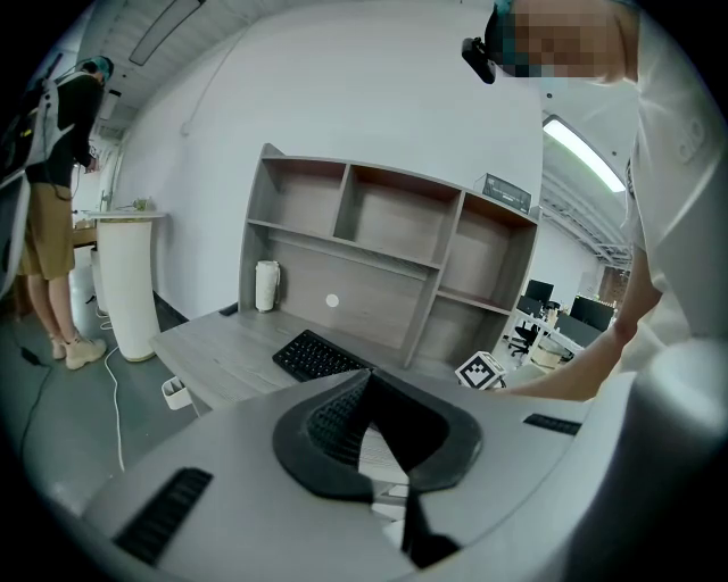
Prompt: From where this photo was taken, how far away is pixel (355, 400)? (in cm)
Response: ~8.5 centimeters

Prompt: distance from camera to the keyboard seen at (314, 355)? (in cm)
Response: ~44.4 centimeters

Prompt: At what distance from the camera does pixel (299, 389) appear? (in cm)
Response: ~7.9 centimeters

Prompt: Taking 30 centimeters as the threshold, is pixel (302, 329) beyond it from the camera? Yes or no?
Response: yes

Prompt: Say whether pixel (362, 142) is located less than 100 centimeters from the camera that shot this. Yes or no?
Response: yes

